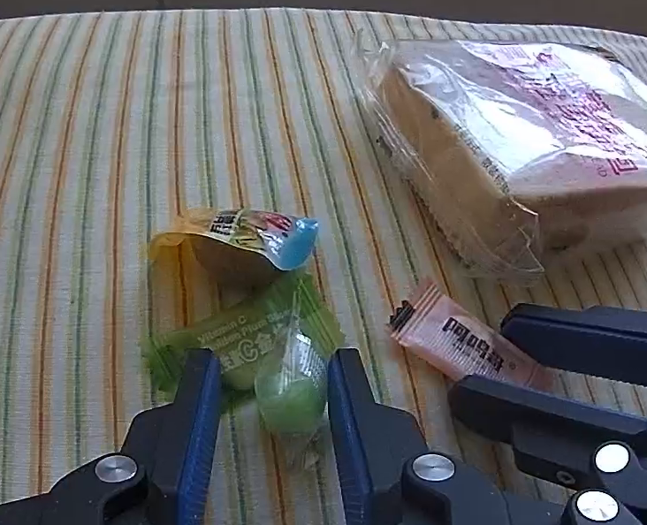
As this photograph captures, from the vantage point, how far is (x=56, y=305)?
132mm

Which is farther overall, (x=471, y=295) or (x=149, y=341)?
(x=471, y=295)

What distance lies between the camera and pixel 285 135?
0.18m

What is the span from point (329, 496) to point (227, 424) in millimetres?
30

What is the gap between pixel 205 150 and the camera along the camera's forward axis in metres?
0.17

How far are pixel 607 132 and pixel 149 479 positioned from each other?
0.542ft

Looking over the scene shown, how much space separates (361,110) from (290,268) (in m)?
0.09

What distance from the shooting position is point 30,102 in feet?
0.56

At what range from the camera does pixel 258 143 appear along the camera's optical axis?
0.18 m

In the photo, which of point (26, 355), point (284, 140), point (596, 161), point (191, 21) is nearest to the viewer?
point (26, 355)

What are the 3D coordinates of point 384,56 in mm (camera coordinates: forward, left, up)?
(181, -23, 72)

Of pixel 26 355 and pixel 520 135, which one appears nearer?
pixel 26 355

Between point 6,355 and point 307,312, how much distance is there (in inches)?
3.08

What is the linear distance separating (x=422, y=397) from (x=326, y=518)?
0.04 meters

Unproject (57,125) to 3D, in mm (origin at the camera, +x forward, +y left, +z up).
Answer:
(166, 90, 46)

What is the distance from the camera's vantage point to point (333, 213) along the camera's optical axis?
167mm

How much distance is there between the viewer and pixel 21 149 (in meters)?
0.16

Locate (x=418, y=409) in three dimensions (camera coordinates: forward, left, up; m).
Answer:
(0.136, -0.025, -0.038)

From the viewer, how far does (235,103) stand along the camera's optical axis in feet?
0.61

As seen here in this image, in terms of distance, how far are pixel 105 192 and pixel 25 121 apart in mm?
48

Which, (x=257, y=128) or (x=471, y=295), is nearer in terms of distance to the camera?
(x=471, y=295)

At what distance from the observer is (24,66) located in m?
0.18

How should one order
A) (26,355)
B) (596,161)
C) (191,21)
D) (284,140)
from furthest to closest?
(191,21) > (284,140) > (596,161) > (26,355)
